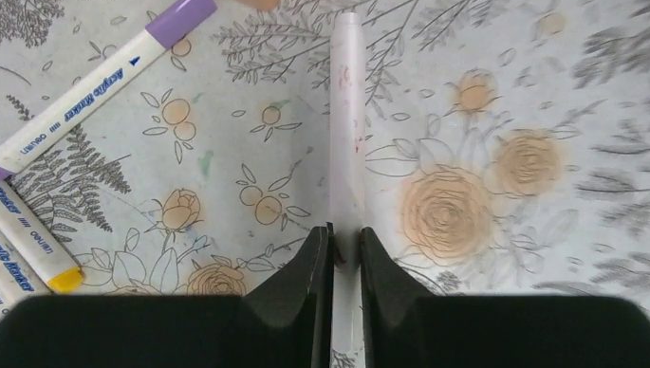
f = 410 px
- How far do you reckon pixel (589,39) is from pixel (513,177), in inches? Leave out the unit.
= 2.8
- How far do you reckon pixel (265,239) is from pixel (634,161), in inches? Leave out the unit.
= 6.5
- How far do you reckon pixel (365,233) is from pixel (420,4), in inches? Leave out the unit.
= 4.4
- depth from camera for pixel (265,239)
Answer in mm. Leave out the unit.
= 180
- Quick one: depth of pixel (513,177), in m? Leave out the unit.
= 0.172
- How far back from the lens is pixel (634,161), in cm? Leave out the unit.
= 16.8
